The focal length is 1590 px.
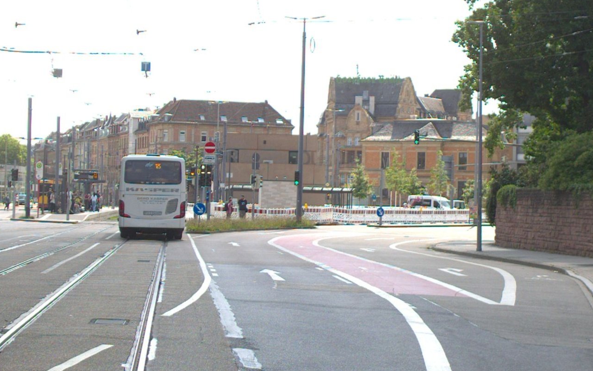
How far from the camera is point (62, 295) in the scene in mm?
23632

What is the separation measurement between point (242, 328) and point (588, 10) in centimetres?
4491

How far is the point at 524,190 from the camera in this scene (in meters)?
65.0

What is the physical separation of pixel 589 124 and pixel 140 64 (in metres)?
21.7

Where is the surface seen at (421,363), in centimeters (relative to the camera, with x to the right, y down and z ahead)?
(128, 181, 1624)

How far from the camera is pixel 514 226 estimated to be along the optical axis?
67143mm

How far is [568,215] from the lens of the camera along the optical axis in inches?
2254

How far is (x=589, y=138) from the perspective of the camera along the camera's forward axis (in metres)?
56.1

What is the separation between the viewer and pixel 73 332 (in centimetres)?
1730

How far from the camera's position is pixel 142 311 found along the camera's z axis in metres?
20.7

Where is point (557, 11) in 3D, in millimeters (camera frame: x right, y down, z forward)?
(9969, -6605, 61064)

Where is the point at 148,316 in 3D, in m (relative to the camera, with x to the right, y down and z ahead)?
(-1.87, 1.65, 20.01)

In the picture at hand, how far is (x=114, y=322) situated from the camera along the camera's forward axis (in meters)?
19.0

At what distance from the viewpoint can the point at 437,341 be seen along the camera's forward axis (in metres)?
18.8
